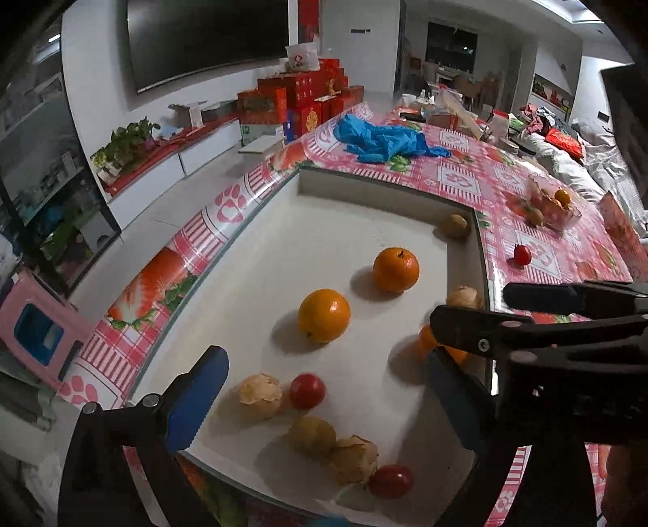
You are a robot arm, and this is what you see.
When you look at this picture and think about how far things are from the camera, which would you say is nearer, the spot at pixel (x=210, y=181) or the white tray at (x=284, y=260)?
The white tray at (x=284, y=260) is closer.

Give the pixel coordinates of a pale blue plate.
I can't spot any pale blue plate.

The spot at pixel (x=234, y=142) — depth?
Approximately 163.5 centimeters.

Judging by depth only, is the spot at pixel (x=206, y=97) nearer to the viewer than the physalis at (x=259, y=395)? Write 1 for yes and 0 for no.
0

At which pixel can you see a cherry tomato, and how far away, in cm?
(x=307, y=390), 13.6 centimeters

